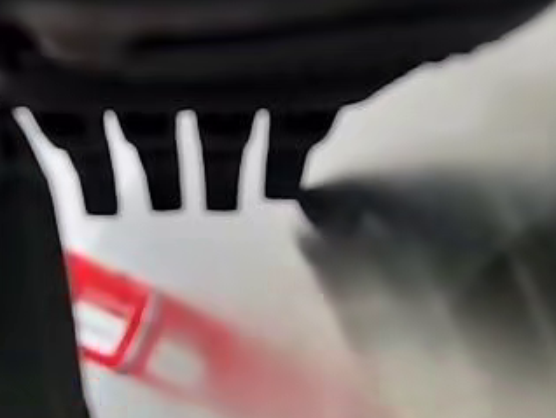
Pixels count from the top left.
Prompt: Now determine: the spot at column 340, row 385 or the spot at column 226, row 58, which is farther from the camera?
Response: spot at column 340, row 385

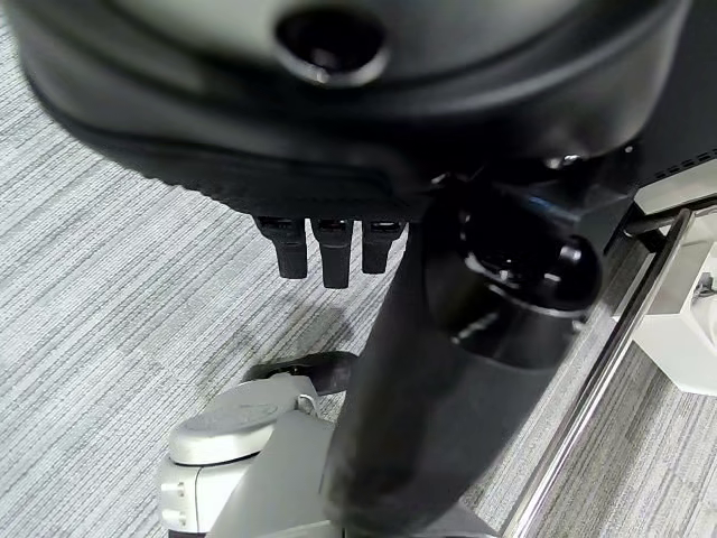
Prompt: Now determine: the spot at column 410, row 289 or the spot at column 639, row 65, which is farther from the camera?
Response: spot at column 410, row 289

